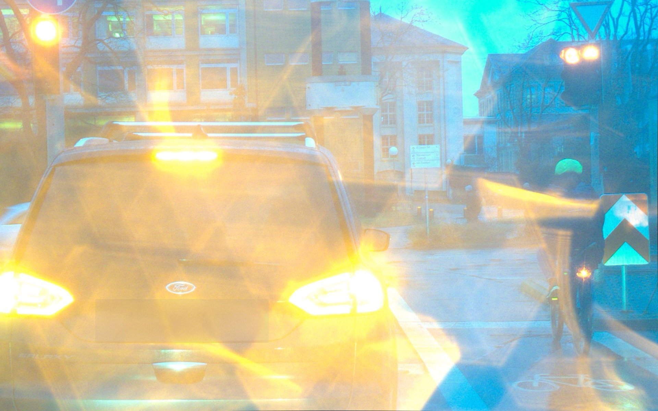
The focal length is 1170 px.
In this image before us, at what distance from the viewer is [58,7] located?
12528mm

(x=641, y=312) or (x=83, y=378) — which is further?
(x=641, y=312)

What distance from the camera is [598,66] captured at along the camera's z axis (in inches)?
491

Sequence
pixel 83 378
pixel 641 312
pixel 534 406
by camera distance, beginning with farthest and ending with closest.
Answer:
pixel 534 406
pixel 641 312
pixel 83 378

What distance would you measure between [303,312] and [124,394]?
0.78 meters

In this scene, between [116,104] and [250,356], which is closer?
[250,356]

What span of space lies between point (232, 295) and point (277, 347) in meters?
0.28

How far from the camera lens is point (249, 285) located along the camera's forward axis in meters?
4.77

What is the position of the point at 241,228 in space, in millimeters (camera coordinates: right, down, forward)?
(-347, 110, 4771)

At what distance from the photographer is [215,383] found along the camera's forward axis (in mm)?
4682

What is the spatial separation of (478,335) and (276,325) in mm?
8046

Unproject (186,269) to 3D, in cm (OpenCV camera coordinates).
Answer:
(-56, 27, 473)

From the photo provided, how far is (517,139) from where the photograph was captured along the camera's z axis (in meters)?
12.6

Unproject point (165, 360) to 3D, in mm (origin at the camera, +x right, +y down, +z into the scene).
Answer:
(-645, 633, 4695)

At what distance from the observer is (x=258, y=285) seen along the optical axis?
185 inches

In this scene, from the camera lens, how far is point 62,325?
4.79m

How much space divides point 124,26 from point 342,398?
28.6ft

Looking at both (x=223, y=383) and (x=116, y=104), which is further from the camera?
(x=116, y=104)

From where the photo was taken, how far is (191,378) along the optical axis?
469cm

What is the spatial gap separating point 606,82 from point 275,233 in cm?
835

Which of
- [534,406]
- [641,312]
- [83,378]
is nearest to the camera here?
[83,378]

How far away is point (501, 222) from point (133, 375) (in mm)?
8476

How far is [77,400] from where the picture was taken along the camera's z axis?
4687 millimetres
